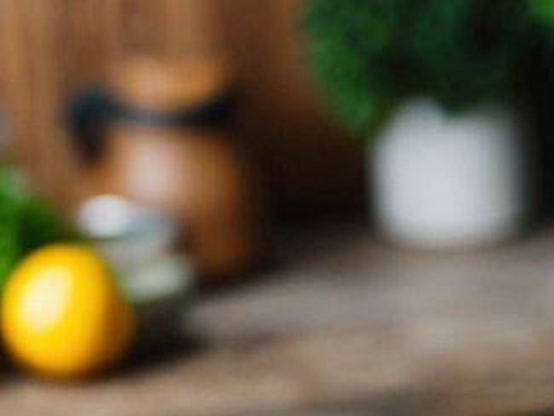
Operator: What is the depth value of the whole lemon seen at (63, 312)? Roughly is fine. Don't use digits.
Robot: One hundred forty-seven centimetres
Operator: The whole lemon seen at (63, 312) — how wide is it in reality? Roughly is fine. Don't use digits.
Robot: Six centimetres
